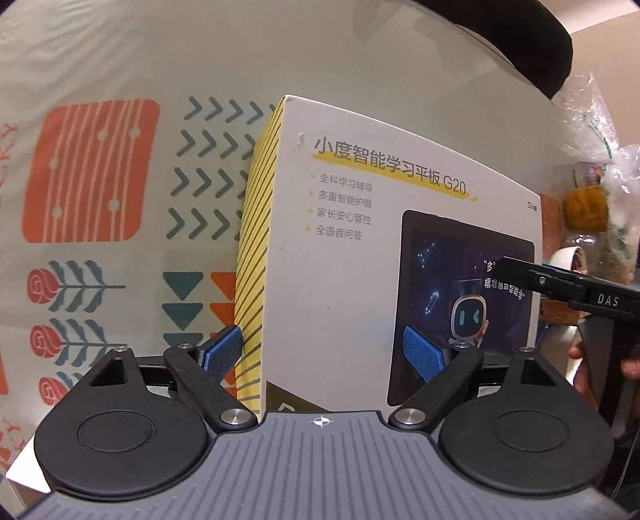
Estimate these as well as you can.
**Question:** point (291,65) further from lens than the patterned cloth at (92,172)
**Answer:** Yes

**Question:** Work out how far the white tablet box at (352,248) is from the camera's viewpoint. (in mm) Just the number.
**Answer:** 140

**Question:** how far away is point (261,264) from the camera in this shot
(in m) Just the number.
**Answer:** 0.129

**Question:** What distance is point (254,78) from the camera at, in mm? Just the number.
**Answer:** 191

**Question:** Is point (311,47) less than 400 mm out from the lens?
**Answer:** Yes

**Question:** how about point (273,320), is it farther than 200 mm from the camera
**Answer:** No

